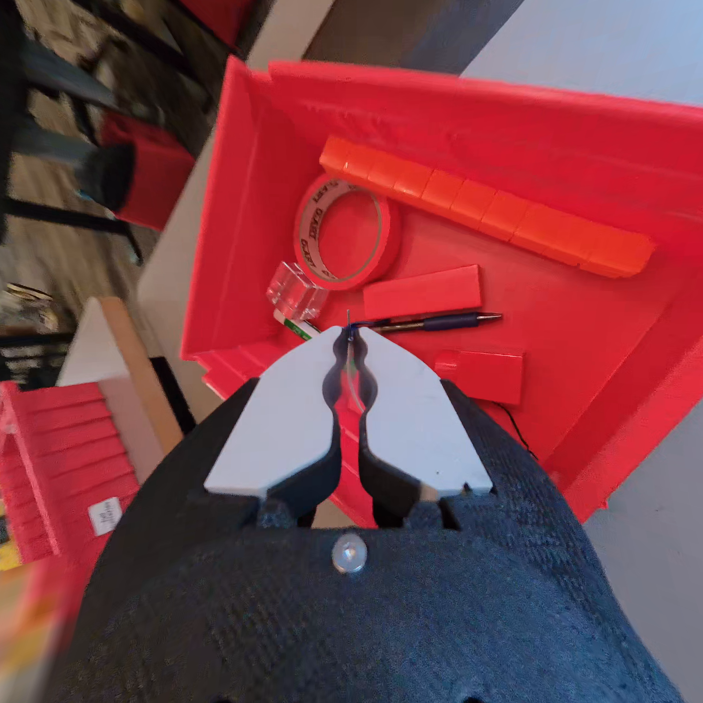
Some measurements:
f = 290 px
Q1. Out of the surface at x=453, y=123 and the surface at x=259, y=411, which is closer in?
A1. The surface at x=259, y=411.

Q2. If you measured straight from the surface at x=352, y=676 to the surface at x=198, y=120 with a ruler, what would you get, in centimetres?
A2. 194.4 centimetres.

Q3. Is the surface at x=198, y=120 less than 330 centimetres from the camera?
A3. Yes.

